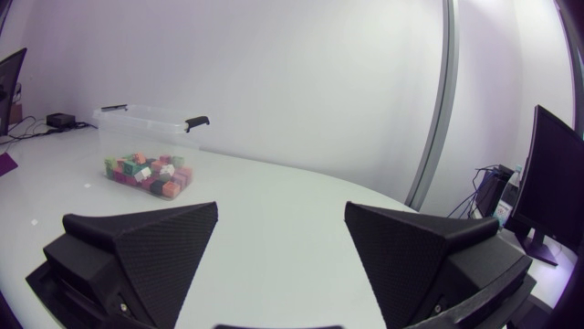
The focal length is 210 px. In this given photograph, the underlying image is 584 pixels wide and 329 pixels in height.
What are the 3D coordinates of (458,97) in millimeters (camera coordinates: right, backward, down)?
(882, -741, -286)

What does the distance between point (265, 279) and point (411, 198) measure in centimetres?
62.3

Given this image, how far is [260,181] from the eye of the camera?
0.624 meters

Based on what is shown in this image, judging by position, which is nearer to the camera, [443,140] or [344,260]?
[344,260]

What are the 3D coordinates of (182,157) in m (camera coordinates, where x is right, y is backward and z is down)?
(-0.220, -0.413, 0.008)

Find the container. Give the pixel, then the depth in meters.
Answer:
[137, 119], 0.335 meters

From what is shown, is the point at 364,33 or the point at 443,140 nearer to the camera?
the point at 443,140

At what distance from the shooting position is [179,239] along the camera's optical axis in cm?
6.5

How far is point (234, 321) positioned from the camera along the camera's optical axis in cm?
19.1

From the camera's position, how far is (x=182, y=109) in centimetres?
75.5

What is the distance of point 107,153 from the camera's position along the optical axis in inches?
14.82

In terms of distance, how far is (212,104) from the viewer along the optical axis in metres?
0.756

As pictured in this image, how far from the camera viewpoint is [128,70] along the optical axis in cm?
68.8

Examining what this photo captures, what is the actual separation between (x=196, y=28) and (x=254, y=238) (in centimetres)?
77.6

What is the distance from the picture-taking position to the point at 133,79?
2.309ft

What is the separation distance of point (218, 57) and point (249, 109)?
241mm

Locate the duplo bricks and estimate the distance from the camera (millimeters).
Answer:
(145, 172), 386 millimeters

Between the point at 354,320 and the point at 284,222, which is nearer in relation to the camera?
the point at 354,320

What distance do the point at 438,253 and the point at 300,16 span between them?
0.836 m
